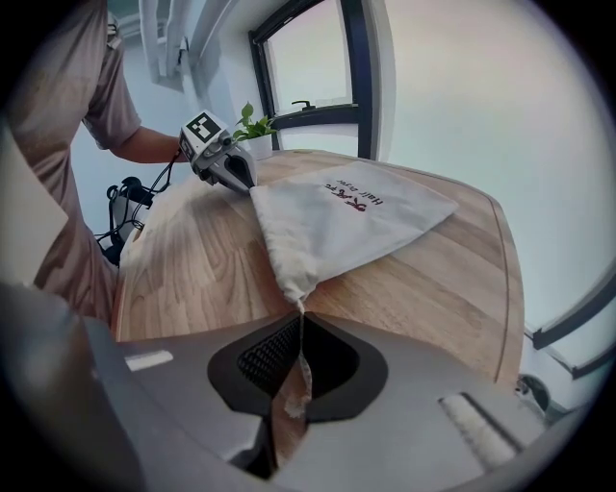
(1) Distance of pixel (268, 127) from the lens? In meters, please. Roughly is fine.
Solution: 0.50 m
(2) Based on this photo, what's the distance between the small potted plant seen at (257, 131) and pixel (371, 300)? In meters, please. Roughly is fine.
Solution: 0.67 m
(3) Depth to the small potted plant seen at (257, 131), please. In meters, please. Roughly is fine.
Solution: 0.49 m
